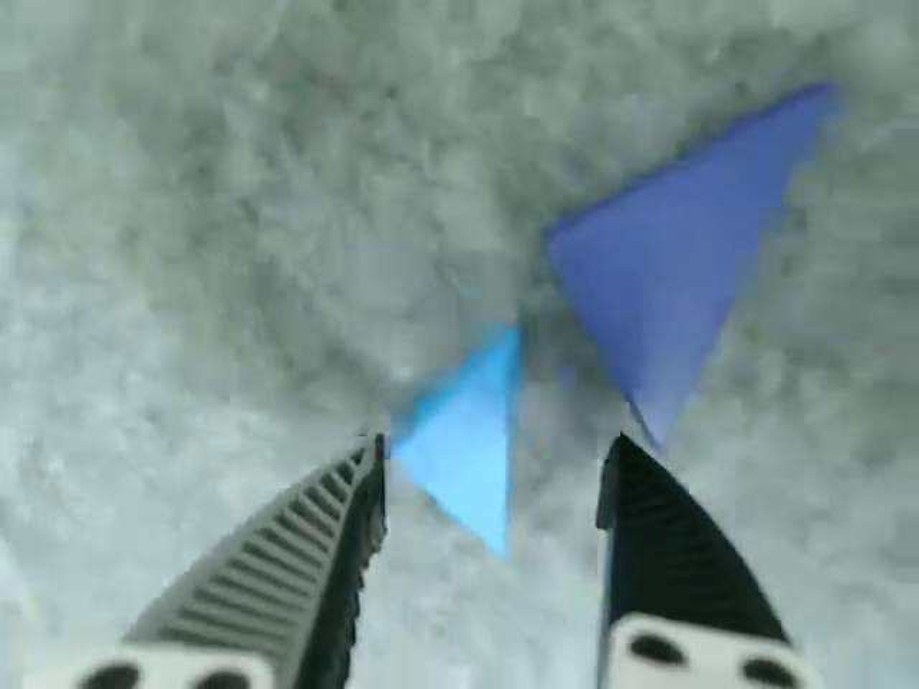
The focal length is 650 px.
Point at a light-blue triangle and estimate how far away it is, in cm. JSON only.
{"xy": [463, 444], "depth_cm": 12.7}
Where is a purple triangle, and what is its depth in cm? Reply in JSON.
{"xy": [675, 274], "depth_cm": 11.6}
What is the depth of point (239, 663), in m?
0.070
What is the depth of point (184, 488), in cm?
12.8
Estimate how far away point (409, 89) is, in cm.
10.2
